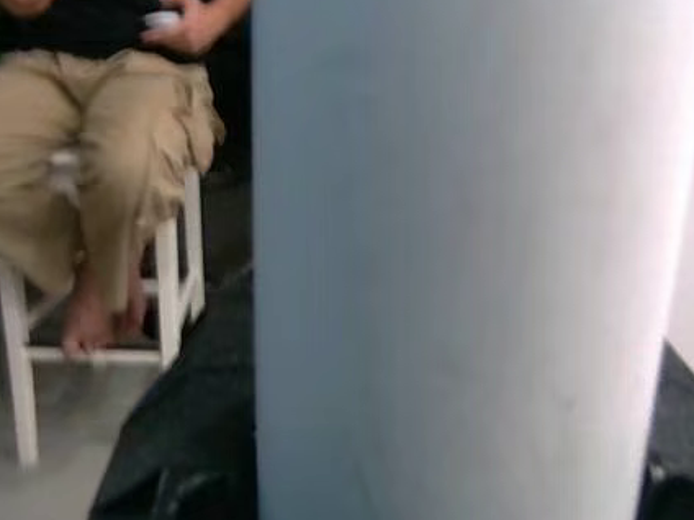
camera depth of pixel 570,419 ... 0.06 m.
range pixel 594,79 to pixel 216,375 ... 0.05 m.
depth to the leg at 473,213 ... 0.05 m.
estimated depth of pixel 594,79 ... 0.05 m.
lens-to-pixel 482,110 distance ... 0.05 m.
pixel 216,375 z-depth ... 0.07 m.
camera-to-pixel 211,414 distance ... 0.07 m.
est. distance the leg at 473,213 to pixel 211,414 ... 0.03 m.
